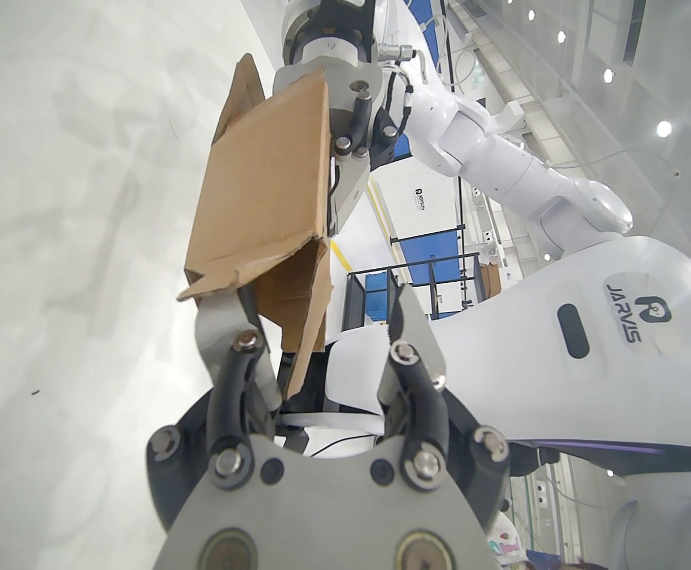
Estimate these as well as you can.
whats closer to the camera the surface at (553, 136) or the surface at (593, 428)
The surface at (593, 428)
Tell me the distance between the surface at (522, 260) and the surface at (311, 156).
523.8 cm
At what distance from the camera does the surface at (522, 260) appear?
421.2 cm
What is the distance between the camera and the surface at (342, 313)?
220.8 cm
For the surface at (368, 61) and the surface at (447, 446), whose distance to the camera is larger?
The surface at (368, 61)
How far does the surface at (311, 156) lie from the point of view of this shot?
10.2 cm
